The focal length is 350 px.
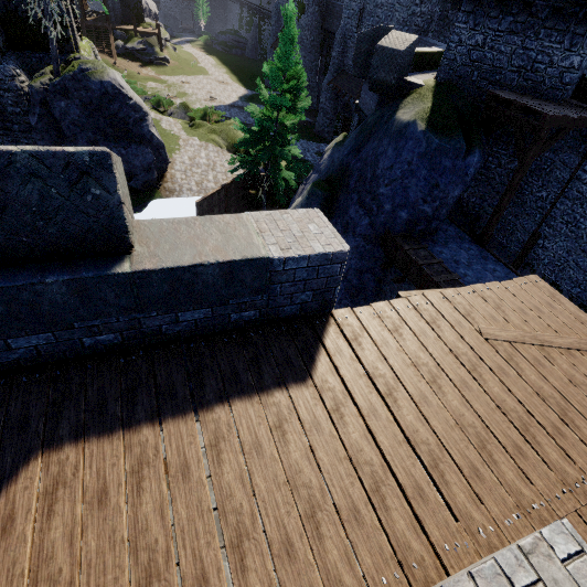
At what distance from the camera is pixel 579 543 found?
196cm

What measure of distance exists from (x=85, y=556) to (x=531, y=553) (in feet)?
9.68

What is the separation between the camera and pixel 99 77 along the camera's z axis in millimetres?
17896

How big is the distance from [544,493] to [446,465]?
939 mm

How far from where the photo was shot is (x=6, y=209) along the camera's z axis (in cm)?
294

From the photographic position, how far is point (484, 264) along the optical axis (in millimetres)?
13891

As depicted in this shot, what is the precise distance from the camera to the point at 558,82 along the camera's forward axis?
13.2 meters

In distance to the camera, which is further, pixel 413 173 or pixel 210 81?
pixel 210 81

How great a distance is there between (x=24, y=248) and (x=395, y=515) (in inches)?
155

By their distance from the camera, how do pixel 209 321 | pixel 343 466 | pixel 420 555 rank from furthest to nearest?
pixel 209 321, pixel 343 466, pixel 420 555

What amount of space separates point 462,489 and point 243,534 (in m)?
2.01

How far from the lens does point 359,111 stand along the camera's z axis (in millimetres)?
20731

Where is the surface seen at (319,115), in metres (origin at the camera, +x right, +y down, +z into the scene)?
(2.99, -19.68, 40.71)

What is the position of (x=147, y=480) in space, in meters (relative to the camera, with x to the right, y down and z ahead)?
(-1.22, 1.57, 2.90)

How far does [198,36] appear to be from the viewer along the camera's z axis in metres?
79.1

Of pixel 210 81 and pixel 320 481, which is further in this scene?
pixel 210 81

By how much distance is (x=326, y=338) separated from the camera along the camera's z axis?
436 centimetres

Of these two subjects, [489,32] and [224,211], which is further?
[224,211]

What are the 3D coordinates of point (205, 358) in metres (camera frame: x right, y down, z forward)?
(-0.97, 0.73, 3.93)

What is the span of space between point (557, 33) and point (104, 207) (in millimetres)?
16841

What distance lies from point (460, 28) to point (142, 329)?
1737cm

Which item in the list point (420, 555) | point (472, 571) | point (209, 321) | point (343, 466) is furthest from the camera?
point (209, 321)

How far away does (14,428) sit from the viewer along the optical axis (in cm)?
312
